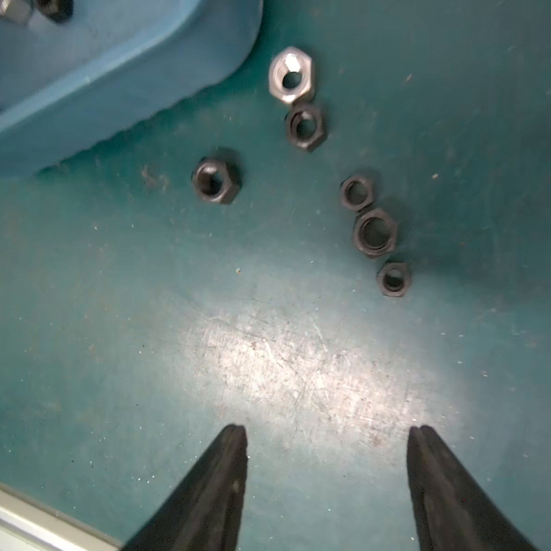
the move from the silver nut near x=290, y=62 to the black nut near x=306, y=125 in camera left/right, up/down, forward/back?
0.3 inches right / 1.1 inches down / 0.4 inches forward
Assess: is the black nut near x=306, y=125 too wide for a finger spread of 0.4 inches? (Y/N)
Y
